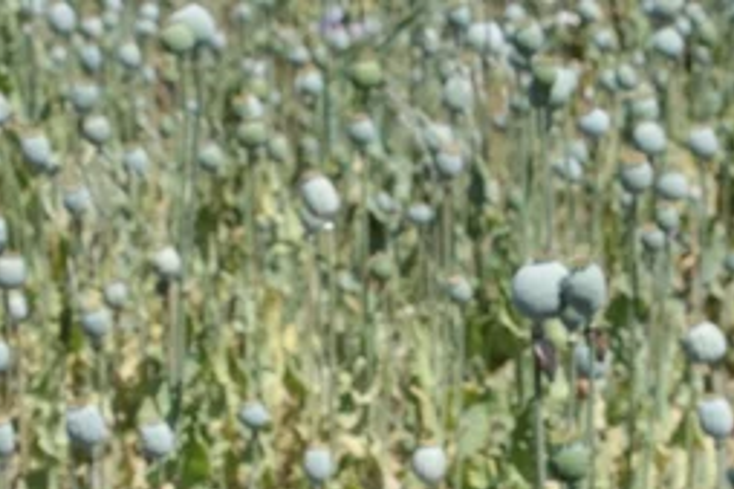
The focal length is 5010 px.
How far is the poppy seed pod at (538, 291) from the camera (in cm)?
278.8
